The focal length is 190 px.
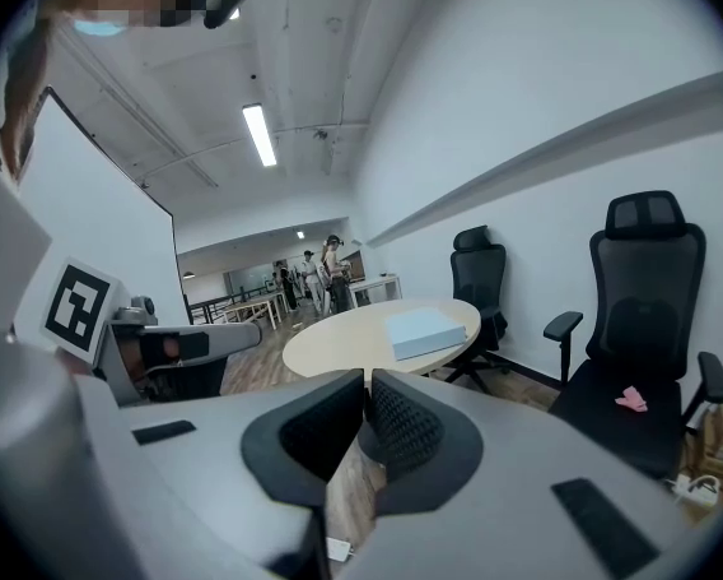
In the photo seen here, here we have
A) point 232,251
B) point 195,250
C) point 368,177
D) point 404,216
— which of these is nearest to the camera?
point 404,216

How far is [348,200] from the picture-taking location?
12.893 feet

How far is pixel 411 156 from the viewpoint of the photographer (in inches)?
62.74

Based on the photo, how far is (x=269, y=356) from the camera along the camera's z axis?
2.836 metres

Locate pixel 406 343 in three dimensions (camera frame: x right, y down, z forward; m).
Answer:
(0.140, 0.168, 0.586)

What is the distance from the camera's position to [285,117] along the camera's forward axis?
194.6 centimetres

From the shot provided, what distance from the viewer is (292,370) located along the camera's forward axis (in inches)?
26.65

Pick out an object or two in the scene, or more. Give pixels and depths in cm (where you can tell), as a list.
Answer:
- black chair (642, 328)
- round table (336, 344): 83.4 cm
- pale blue folder (423, 332): 62.0 cm

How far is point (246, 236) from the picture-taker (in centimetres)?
356.2

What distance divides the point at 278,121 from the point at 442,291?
3058mm

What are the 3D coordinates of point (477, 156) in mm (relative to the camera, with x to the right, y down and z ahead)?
(735, -835, 940)

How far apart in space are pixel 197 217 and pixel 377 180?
381.8 centimetres

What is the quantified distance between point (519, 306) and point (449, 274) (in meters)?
0.774

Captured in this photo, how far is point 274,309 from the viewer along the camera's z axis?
536.4 cm

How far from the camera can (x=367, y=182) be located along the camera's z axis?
9.582 feet

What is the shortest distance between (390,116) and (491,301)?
2.174 metres

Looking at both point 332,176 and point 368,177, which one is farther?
point 332,176

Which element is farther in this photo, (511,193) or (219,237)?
(219,237)
